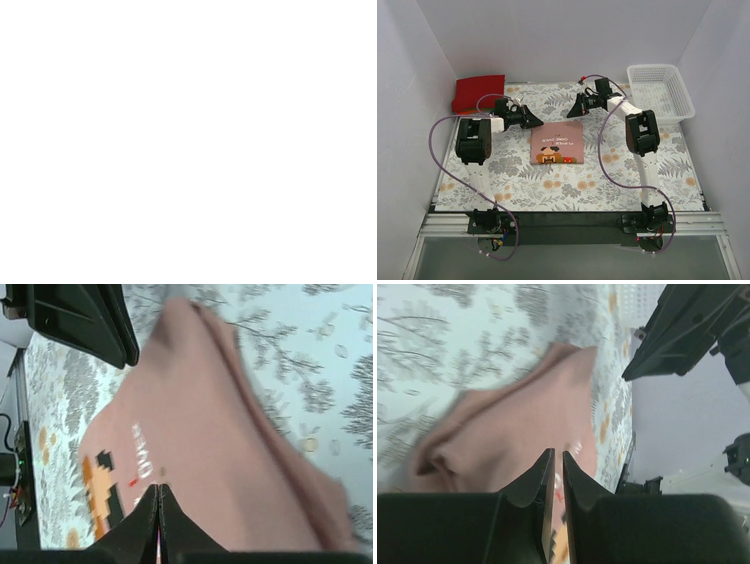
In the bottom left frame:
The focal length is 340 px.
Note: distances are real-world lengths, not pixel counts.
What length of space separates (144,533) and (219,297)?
0.221 m

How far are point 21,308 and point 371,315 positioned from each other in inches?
8.90

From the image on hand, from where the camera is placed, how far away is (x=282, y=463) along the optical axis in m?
0.202

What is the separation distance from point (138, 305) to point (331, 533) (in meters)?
0.287

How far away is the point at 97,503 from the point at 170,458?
0.108 meters

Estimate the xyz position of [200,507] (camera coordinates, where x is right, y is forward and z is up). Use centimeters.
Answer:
(0.9, 21.3, -5.3)

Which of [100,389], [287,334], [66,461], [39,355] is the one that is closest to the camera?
[287,334]

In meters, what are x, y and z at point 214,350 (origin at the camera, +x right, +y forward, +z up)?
(0.019, 0.246, 0.051)

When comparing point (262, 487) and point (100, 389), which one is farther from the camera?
point (100, 389)

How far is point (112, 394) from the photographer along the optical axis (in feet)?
1.249

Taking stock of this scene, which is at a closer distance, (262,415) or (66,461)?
(262,415)

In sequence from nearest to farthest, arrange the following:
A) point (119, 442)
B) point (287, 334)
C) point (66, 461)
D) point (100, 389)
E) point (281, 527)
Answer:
point (281, 527), point (287, 334), point (119, 442), point (100, 389), point (66, 461)

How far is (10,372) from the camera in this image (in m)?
0.784

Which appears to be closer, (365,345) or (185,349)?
(365,345)

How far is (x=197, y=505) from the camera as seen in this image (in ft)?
0.708

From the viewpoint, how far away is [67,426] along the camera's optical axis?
1.547ft

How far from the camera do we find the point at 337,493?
176 millimetres

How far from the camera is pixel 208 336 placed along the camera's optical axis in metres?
0.253

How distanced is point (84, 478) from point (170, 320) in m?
0.176

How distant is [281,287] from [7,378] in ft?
2.465

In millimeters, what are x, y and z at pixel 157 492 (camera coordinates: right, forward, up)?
(-11, 129, -26)

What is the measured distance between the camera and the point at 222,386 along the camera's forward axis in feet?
0.730

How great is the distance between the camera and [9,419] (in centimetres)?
74.1
